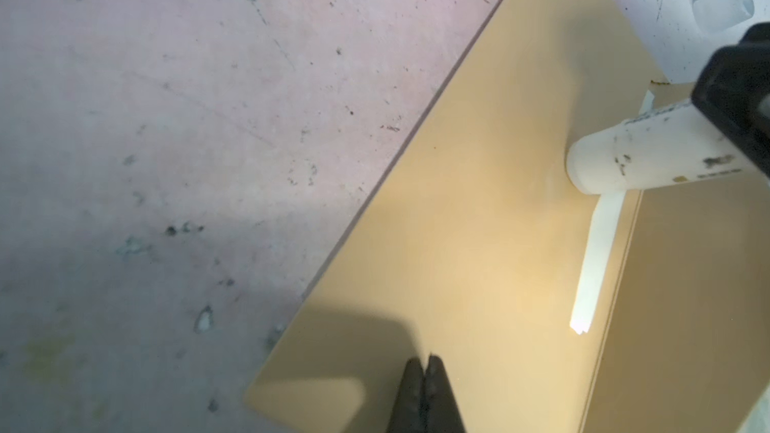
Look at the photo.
Query: Which object has the larger distance to the gripper's fingertips, the long tan kraft-paper envelope located at (x=474, y=210) or the white plastic tube located at (x=634, y=157)?
A) the white plastic tube B) the long tan kraft-paper envelope
Result: A
Query: left or right: which way must the pale strip located at (x=594, y=263) shift to be centred horizontally in the frame?
A) right B) left
Result: B
Query: Tell me whether the pale strip located at (x=594, y=263) needs to go down or up in the image to reach the white plastic tube located at (x=634, y=157).
A) up B) down
Result: A
Query: Can you tell me whether moving the gripper 0.1 m forward would bring its fingertips beyond the pale strip located at (x=594, y=263)?
A) No B) Yes
Result: B
